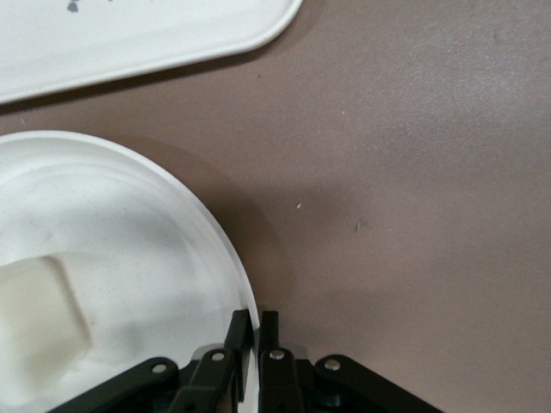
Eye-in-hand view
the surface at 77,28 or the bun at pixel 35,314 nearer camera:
The surface at 77,28
